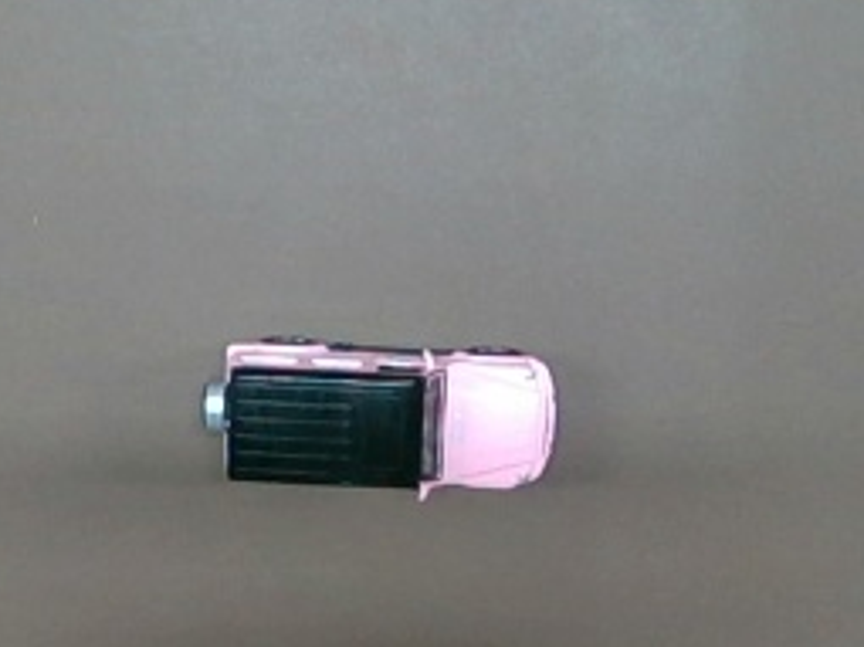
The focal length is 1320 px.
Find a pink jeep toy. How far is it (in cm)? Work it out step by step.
Pixel: (306, 411)
Edges: (204, 406), (555, 429)
Span in the image = √((555 − 204)² + (429 − 406)²) = 352 px
Physical span ≈ 13.2 cm
Depth = focal length × physical span / span in the image = 1320 × 13.2 / 352 = 49.5 cm
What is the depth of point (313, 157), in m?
0.507
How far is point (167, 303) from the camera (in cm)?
52.0
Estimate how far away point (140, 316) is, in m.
0.521
